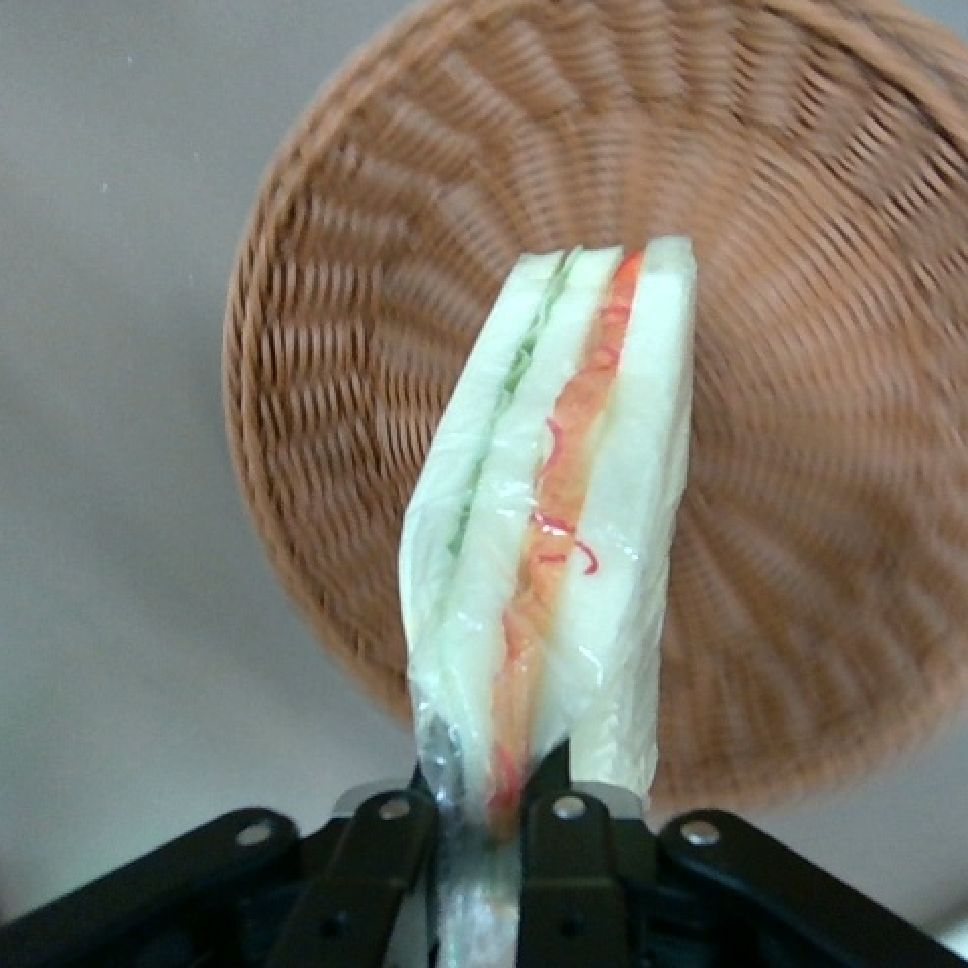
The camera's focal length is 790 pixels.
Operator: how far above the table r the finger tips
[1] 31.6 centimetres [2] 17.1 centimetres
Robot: 2
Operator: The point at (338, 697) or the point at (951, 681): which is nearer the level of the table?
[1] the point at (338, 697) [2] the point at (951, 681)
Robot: 1
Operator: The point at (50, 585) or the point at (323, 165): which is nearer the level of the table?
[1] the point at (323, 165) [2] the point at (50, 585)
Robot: 2
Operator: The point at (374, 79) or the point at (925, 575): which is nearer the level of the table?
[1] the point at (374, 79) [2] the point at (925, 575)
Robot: 2
